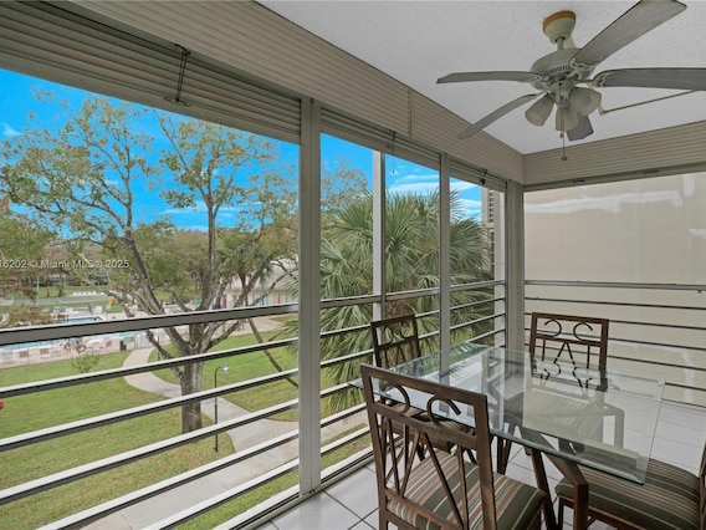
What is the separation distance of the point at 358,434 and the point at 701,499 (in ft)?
5.65

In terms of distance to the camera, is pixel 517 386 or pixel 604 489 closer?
pixel 604 489

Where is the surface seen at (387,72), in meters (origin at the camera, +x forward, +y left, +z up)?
(2.23, -0.22, 1.20)

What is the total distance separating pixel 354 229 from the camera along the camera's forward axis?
9.04 ft

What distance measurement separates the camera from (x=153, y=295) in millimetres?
1599

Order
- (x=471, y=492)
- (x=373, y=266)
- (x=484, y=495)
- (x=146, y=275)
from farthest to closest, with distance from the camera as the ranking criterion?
1. (x=373, y=266)
2. (x=146, y=275)
3. (x=471, y=492)
4. (x=484, y=495)

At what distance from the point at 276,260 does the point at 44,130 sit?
3.55ft

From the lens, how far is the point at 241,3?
1606 mm

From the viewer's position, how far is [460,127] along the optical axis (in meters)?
2.90

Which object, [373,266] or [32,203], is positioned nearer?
[32,203]

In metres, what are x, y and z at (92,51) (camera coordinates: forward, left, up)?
(1.36, 0.95, 0.78)

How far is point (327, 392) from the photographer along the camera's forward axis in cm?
221

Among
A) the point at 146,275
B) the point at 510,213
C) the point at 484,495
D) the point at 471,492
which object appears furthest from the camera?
the point at 510,213

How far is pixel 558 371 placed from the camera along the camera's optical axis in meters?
2.09

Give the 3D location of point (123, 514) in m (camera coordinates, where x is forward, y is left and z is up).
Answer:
(1.60, 0.99, -1.08)

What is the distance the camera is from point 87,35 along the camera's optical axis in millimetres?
1356

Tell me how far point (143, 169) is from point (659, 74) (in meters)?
2.09

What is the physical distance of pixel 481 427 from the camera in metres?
1.00

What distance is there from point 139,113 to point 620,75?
1.97 m

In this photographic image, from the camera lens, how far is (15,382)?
1.30 metres

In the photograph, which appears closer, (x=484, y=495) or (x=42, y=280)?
(x=484, y=495)

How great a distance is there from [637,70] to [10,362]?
8.20 feet

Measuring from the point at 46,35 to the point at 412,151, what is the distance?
2061 millimetres
